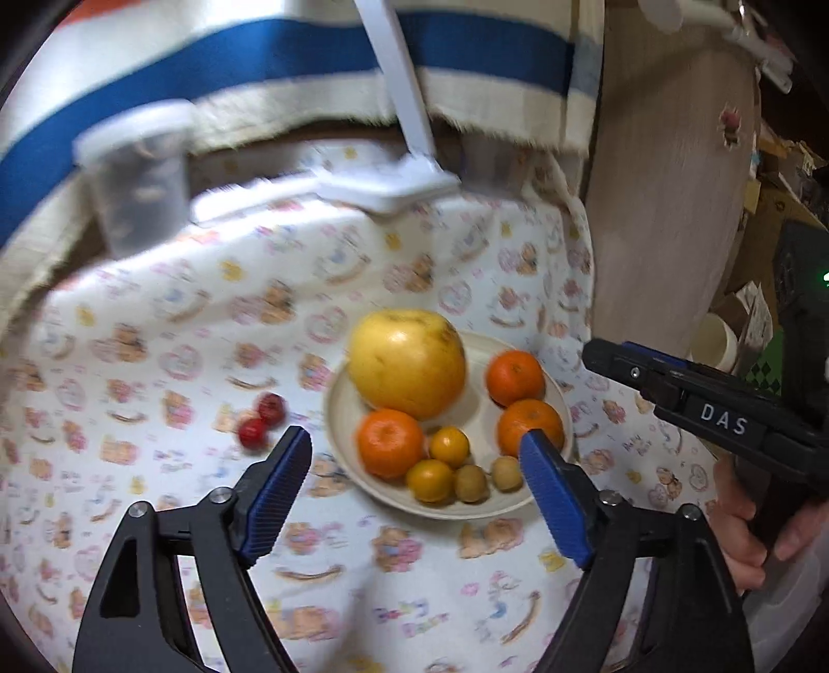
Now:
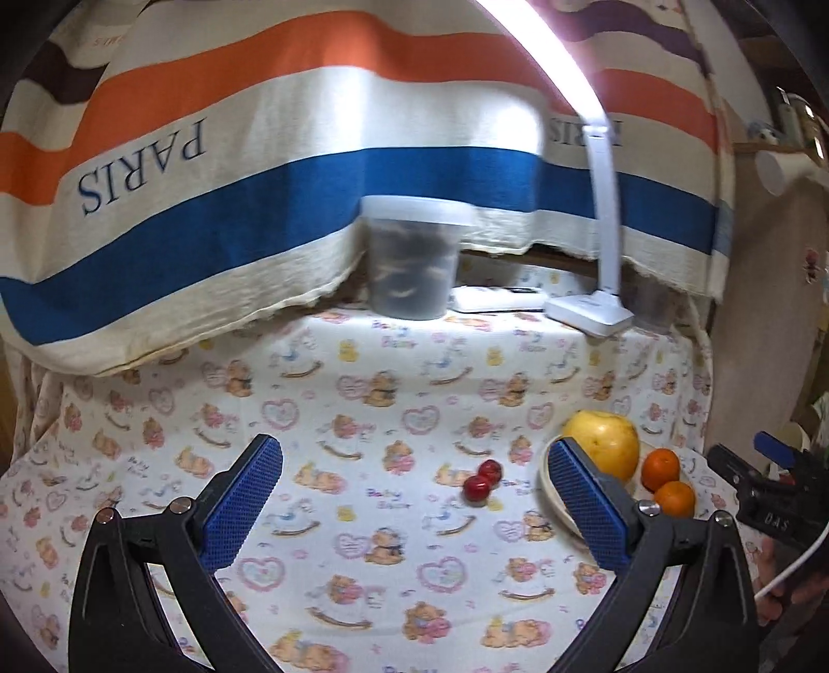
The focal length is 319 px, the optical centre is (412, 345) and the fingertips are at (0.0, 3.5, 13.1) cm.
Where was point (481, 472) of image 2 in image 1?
[259, 410]
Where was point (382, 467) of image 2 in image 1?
[165, 424]
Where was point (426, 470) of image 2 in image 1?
[206, 417]
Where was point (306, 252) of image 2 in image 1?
[20, 235]
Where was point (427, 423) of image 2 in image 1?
[188, 365]
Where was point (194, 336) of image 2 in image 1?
out of view
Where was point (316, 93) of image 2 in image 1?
out of view
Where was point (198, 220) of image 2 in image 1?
out of view
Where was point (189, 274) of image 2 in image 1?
out of view
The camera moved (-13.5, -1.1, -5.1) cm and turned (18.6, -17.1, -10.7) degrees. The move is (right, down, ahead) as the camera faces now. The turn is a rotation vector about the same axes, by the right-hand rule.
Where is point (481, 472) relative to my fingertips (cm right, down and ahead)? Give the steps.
In image 1: (259, 410)
Lens distortion: too large to triangulate
Depth by eye: about 28.2 cm
Right of the camera: about 6.6 cm
Down from the camera: about 12.1 cm
From the fingertips = (right, down, depth) - fingertips = (6.6, 12.1, 28.2) - (0.0, 3.5, 13.1) = (6.6, 8.6, 15.1) cm
Would the fingertips close on that exact spot? no
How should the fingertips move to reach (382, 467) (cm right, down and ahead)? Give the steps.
In image 1: (165, 424)
Lens distortion: too large to triangulate
Depth by eye: about 28.8 cm
Right of the camera: about -2.9 cm
Down from the camera: about 11.7 cm
From the fingertips = (right, down, depth) - fingertips = (-2.9, 11.7, 28.8) - (0.0, 3.5, 13.1) = (-2.9, 8.2, 15.7) cm
Would the fingertips close on that exact spot? no
